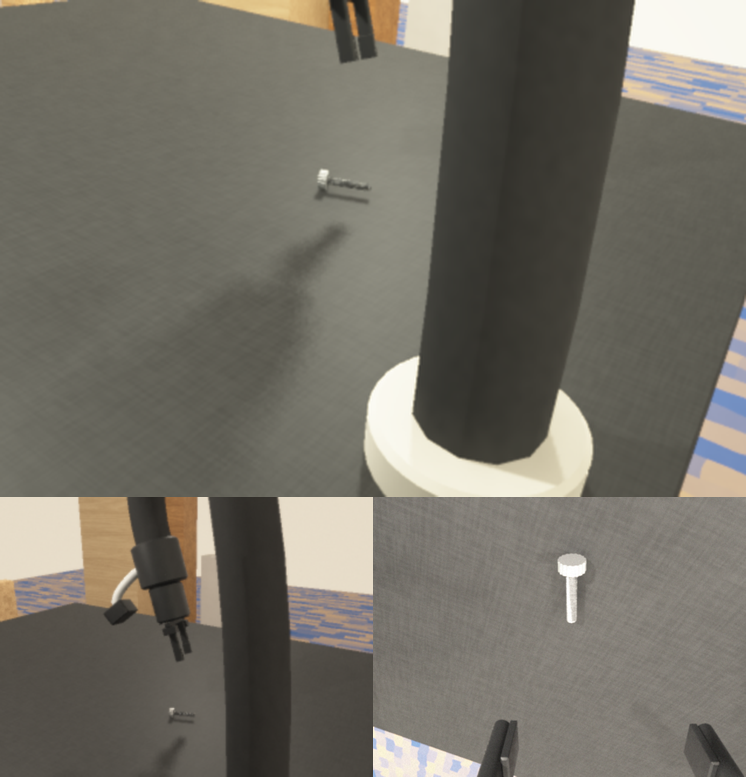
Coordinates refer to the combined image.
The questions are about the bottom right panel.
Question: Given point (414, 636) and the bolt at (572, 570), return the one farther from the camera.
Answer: point (414, 636)

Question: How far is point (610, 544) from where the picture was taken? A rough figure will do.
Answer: 15 cm

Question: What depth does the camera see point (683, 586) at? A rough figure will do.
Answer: 16 cm

